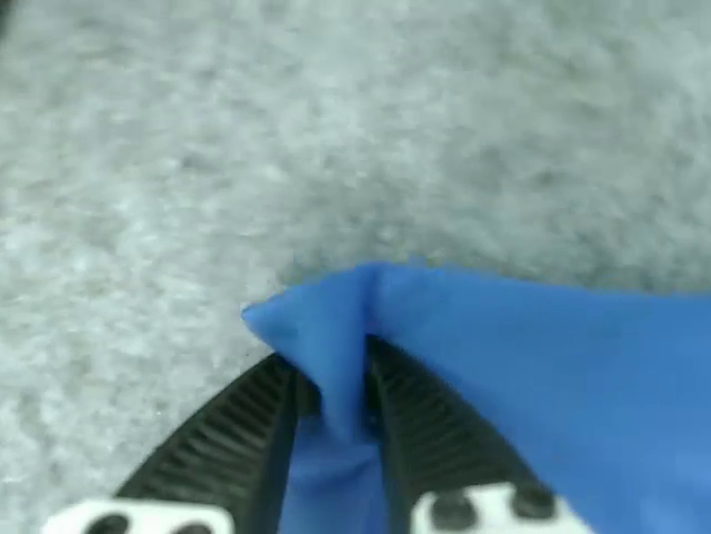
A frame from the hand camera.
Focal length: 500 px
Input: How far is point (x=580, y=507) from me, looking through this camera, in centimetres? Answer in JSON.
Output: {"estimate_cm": 13.3}
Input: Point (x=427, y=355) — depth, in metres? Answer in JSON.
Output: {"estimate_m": 0.124}
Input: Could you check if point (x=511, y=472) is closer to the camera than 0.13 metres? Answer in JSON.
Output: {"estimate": true}
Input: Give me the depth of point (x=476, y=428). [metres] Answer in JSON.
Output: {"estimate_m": 0.094}
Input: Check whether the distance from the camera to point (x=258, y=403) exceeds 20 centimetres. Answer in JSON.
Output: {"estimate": false}
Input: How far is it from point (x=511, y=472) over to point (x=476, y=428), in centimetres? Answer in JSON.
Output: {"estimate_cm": 1.1}
